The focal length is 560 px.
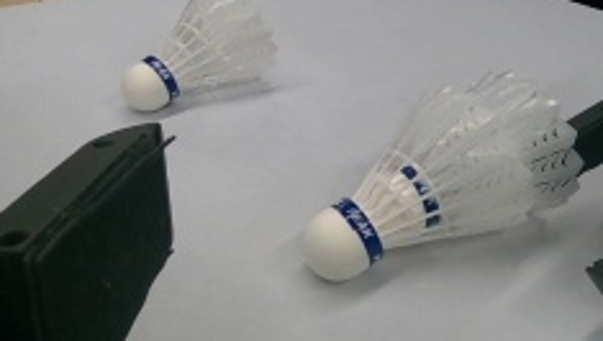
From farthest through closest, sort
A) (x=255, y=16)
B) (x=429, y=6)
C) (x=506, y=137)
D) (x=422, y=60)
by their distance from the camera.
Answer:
1. (x=429, y=6)
2. (x=422, y=60)
3. (x=255, y=16)
4. (x=506, y=137)

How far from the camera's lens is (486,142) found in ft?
0.658

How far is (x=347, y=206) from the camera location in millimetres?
199

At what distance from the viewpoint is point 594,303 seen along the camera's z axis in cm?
19.9

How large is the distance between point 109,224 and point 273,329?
12.4cm

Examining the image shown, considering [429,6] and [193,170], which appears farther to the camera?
[429,6]

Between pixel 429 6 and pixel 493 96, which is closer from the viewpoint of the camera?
pixel 493 96

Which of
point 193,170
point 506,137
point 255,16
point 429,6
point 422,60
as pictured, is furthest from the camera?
point 429,6

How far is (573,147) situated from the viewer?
0.662 feet

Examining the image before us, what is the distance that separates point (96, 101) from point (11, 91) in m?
0.050

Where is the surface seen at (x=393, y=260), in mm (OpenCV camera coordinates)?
(36, 34, 217)

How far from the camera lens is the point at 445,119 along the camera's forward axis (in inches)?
8.25

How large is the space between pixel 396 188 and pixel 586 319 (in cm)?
8.1

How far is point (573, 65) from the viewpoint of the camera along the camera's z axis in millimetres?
371

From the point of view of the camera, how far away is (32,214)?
0.228ft

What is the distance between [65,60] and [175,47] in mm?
97

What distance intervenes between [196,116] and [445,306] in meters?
0.168

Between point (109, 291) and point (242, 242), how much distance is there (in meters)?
0.146

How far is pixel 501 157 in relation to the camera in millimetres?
200

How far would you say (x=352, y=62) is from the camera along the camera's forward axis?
1.193 ft

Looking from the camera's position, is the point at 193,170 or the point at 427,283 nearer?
the point at 427,283

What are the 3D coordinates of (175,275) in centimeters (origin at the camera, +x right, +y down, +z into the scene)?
(-4.5, 3.7, 21.1)

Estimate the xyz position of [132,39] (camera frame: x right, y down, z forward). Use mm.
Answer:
(-114, -90, 382)
